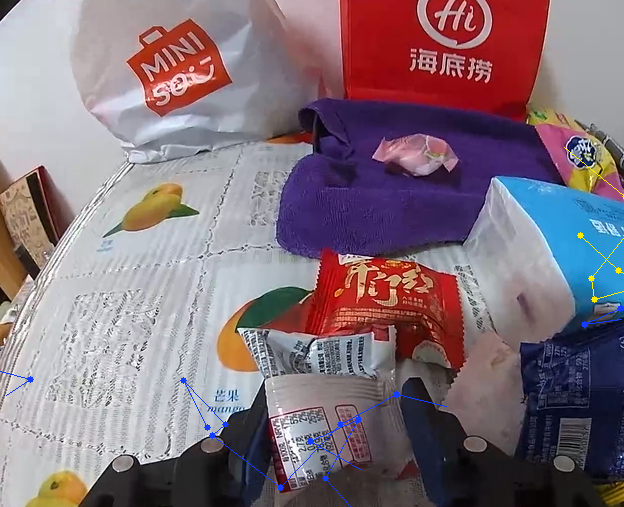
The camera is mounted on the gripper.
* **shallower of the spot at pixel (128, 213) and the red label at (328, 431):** red label at (328, 431)
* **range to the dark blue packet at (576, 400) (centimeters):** 6.3
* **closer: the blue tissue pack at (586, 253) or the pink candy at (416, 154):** blue tissue pack
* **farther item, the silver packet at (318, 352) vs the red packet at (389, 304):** red packet
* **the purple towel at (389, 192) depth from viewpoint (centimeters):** 15.8
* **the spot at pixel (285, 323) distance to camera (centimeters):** 14.6
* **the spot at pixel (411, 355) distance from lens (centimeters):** 12.5
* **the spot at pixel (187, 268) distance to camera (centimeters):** 18.1
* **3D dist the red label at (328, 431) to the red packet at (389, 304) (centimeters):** 6.0
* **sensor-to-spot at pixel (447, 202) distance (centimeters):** 15.7
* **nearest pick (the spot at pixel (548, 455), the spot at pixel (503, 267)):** spot at pixel (548, 455)
